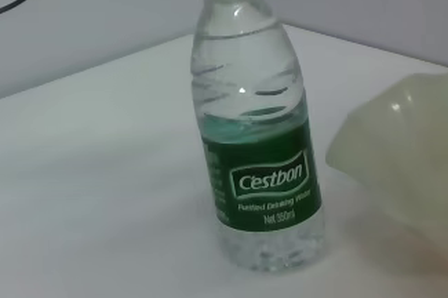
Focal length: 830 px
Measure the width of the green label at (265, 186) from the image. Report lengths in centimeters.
Around 5.6 cm
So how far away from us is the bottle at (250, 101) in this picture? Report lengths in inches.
Around 17.0 in
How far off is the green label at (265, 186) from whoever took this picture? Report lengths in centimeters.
Around 44.3 cm
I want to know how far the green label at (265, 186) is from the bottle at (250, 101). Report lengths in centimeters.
Around 4.8 cm
